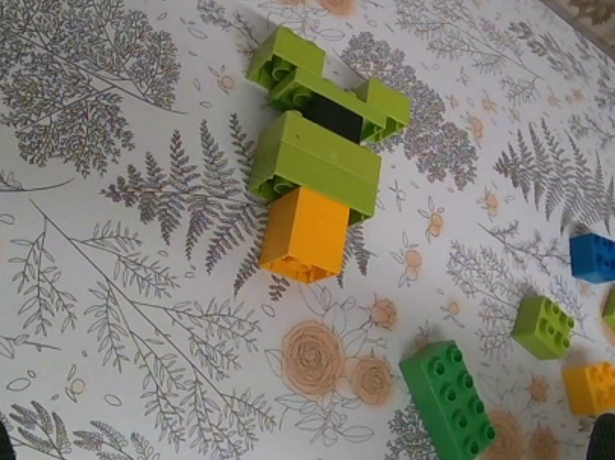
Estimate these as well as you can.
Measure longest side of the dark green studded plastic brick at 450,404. 2.5 inches
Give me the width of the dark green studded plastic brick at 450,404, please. 1.4 inches
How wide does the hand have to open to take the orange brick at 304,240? 1.6 inches
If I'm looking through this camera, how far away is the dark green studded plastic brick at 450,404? 13.1 inches
